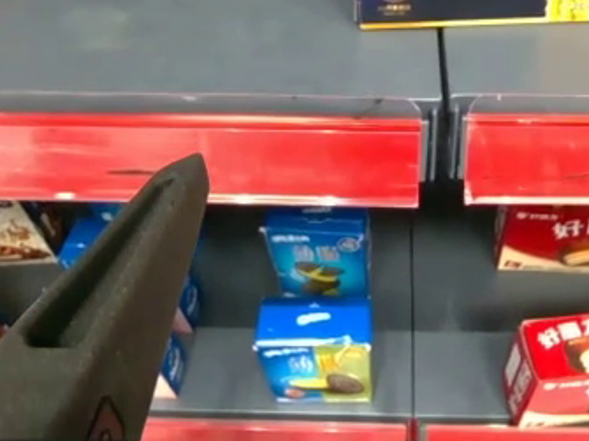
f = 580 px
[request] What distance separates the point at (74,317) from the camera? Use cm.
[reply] 8.9 cm
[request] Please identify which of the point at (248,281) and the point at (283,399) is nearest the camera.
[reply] the point at (283,399)
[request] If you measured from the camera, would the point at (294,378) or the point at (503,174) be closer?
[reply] the point at (503,174)
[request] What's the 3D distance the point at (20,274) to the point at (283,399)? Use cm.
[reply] 35.1 cm
